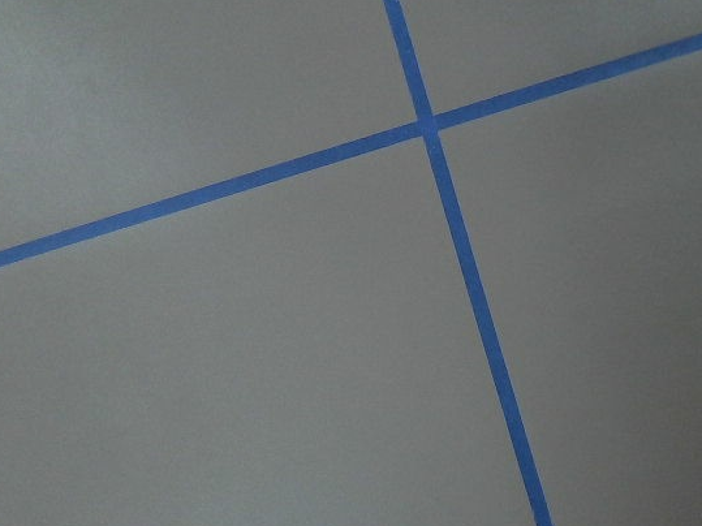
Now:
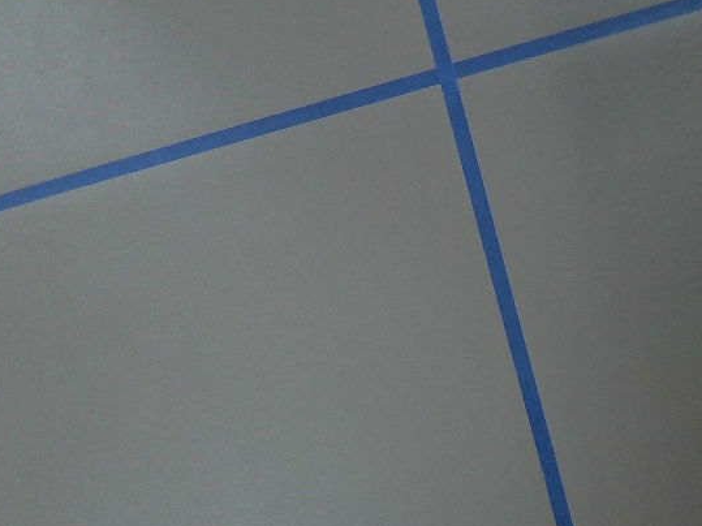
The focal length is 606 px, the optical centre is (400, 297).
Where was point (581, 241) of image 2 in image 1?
[562, 283]
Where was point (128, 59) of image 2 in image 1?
[121, 117]
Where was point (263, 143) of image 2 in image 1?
[253, 196]
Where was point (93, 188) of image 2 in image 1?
[89, 242]
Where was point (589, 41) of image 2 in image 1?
[563, 91]
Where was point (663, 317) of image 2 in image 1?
[643, 353]
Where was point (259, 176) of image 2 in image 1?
[250, 227]
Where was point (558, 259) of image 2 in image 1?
[540, 301]
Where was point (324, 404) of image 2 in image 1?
[319, 446]
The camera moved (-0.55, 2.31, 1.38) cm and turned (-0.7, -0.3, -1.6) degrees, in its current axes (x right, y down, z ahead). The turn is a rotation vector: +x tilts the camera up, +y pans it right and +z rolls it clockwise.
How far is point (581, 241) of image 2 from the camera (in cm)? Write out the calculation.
Same point in image 1: (562, 283)
Lens distortion: small
Corrected for the turn = (562, 283) rotated by (0.7, 0.3, 1.6) degrees = (566, 280)
Disparity in y = 280 - 241 = 39 px
Pixels from centre = 280 - 297 = -17 px
Depth = (focal length × move down - pixels from centre × move ahead) / disparity = (606 × 2.31 - (-17) × 1.38) / 39 = (1399.86 - (-23.46)) / 39 = 1423.32 / 39 = 36.5 cm
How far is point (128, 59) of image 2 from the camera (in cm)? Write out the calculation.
Same point in image 1: (121, 117)
Lens distortion: small
Corrected for the turn = (121, 117) rotated by (0.7, 0.3, 1.6) degrees = (129, 102)
Disparity in y = 102 - 59 = 43 px
Pixels from centre = 102 - 297 = -195 px
Depth = (focal length × move down - pixels from centre × move ahead) / disparity = (606 × 2.31 - (-195) × 1.38) / 43 = (1399.86 - (-269.1)) / 43 = 1668.96 / 43 = 38.8 cm
